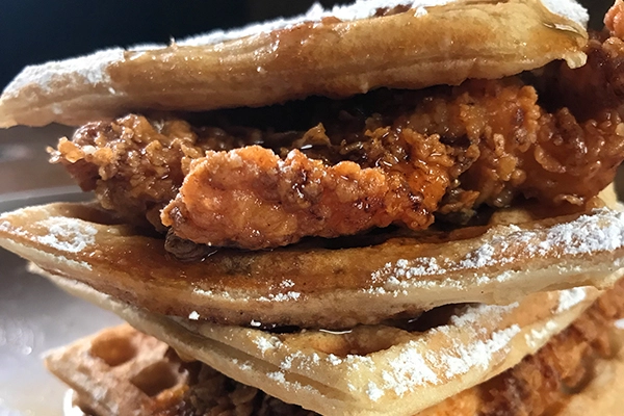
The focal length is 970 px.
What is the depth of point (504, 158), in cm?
23.4
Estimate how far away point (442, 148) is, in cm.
23.0
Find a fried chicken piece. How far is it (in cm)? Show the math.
Pixel: (305, 196)
Endpoints: (163, 210), (448, 181)
Size in pixels = sqrt((448 - 163)^2 + (210 - 181)^2) = 286 px
Actual size ≈ 6.5 cm
Depth = focal length * actual size / size in pixels = 970 * 6.5 / 286 = 22.0 cm
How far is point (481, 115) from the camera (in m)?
0.234
